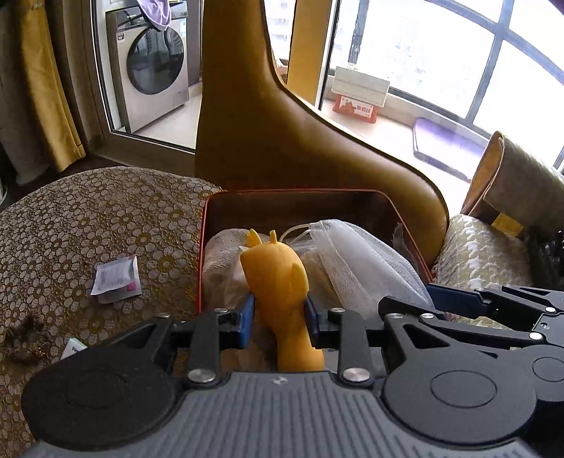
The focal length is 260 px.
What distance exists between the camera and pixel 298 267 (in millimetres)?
142

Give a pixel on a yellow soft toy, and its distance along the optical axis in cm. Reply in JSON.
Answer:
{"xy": [275, 267], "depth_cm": 14.0}

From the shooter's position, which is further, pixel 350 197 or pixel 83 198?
pixel 83 198

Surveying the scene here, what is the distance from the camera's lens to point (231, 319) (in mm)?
100

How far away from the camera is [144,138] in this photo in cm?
105.2

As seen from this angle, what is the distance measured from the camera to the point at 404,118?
1.789 metres

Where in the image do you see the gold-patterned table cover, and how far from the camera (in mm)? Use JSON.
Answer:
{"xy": [88, 229], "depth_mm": 259}

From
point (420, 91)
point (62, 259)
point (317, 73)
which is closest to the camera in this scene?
point (62, 259)

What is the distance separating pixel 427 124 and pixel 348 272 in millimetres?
2114

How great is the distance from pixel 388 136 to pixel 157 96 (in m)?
1.578

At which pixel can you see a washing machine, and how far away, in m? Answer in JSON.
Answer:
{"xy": [151, 67], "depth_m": 1.217}

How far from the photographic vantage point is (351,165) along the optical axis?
47.4cm

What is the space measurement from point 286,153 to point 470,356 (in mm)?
489

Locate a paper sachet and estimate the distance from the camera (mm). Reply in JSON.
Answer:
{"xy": [116, 278], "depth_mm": 208}

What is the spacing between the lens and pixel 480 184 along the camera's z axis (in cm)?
45.5

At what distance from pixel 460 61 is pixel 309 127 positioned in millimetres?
1920

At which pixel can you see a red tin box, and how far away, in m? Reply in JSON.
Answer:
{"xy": [300, 192], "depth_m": 0.237}

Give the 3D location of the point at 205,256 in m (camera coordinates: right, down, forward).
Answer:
(-0.056, 0.017, 0.196)

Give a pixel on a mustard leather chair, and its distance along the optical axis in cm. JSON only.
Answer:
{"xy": [282, 141], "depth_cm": 49.6}

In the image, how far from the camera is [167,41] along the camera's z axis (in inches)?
47.28

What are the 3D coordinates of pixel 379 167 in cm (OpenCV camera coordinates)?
(19.2, -12.9, 47.0)

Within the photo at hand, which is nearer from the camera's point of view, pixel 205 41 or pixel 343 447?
pixel 343 447

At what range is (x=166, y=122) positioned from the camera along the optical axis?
1.499 meters
